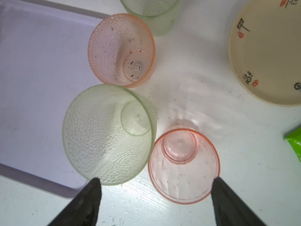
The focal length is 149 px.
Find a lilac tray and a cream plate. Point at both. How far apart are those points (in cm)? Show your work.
Lilac tray: at (26, 73), depth ≈ 25.0 cm
Cream plate: at (289, 43), depth ≈ 20.8 cm
Gap across the image ≈ 40.9 cm
Depth gap = 25.0 - 20.8 = 4.2 cm
Distance = sqrt(gap across the image^2 + depth gap^2) = sqrt(40.9^2 + 4.2^2) = 41.1 cm
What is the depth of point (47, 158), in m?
0.25
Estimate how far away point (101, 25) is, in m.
0.16
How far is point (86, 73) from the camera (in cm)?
24.0
